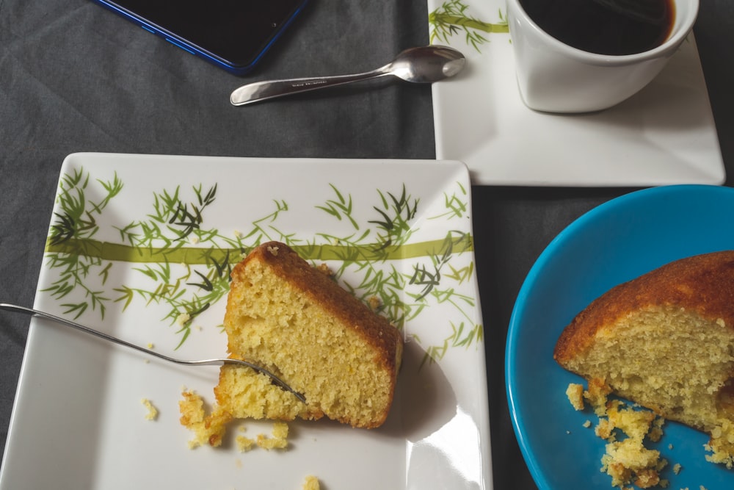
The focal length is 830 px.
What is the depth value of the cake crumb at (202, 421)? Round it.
It's about 37 cm away.
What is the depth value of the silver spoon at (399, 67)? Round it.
It's about 45 cm away.
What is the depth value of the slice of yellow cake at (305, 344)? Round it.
It's about 38 cm away.
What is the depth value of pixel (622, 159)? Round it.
It's about 43 cm away.
